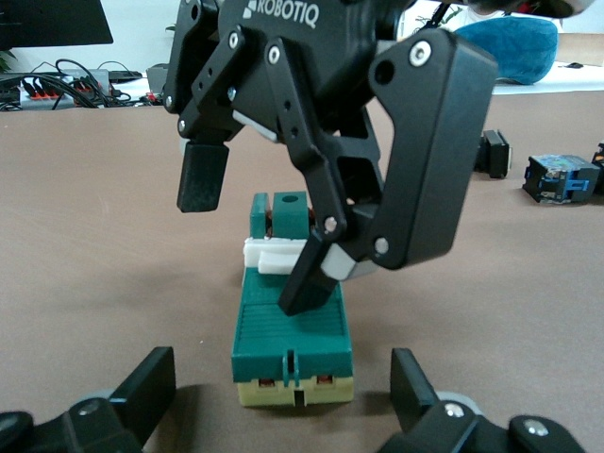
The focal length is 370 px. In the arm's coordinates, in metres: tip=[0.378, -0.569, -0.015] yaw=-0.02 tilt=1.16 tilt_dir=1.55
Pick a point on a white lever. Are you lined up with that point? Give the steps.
White lever: at (269, 258)
Going straight down, the gripper lands at: (282, 368)
Gap right in the image ≈ -0.003 m
Gap up in the image ≈ 0.014 m
Image right, in the arm's axes = (cos(yaw), sin(yaw)) = (cos(-0.02), sin(-0.02)) = (1.000, -0.020)
Image up, in the arm's axes = (-sin(yaw), cos(yaw)) = (0.020, 1.000)
Move = gap right * image right + gap up * image up = -0.003 * (1.000, -0.020) + 0.014 * (0.020, 1.000) = (-0.003, 0.014) m
New position = tip + move = (0.378, -0.569) + (-0.003, 0.014) = (0.375, -0.555) m
Length of the move = sqrt((-0.003)^2 + 0.014^2) = 0.014 m
Lined up (within 0.02 m)? 0.014 < 0.02, so yes
